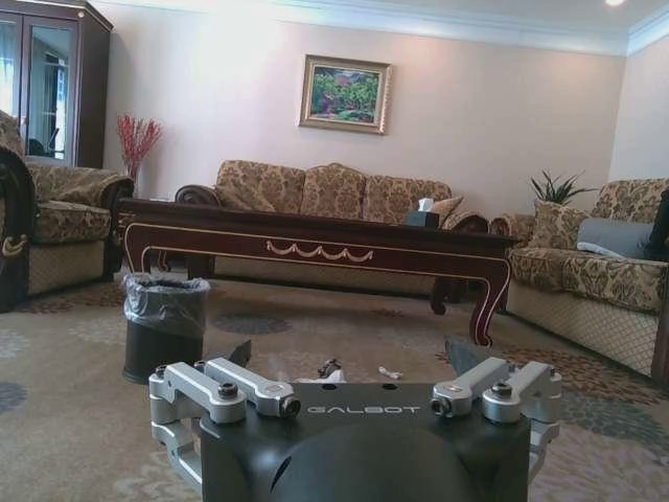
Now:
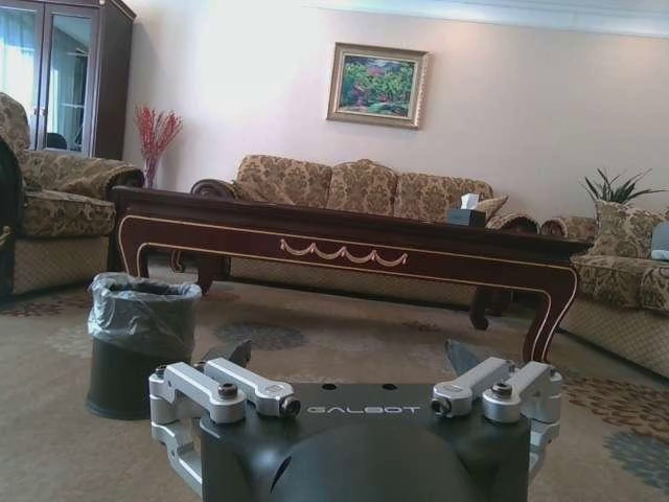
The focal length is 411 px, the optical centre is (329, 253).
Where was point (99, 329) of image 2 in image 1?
[136, 316]
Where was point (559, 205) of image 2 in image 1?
[510, 203]
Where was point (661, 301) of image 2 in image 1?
[576, 284]
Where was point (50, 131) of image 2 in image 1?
[30, 138]
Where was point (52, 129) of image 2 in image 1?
[31, 136]
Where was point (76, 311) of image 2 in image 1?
[85, 308]
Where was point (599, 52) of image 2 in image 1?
[541, 66]
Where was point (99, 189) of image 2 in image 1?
[95, 198]
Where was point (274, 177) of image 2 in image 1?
[251, 181]
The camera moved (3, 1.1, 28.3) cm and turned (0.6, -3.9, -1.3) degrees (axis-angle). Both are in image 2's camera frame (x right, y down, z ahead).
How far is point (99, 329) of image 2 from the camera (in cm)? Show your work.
In image 1: (136, 316)
Lens distortion: small
Without the rotation = (136, 316) rotated by (-0.6, 3.9, 1.3) degrees = (167, 315)
Parallax in x = 167 − 99 = 68 px
Pixels from centre = 167 − 329 = -162 px
Depth = (focal length × move right − pixels from centre × move ahead) / parallax = (411 × 3 − (-162) × 28.3) / 68 = (1233 − (-4584.6)) / 68 = 5817.6 / 68 = 85.6 cm
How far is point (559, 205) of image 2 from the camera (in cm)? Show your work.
In image 1: (510, 203)
Lens distortion: small
Without the rotation = (510, 203) rotated by (-0.6, 3.9, 1.3) degrees = (545, 210)
Parallax in x = 545 − 559 = -14 px
Pixels from centre = 545 − 329 = 216 px
Depth = (focal length × move right − pixels from centre × move ahead) / parallax = (411 × 3 − 216 × 28.3) / (-14) = (1233 − 6112.8) / (-14) = -4879.8 / (-14) = 348.6 cm
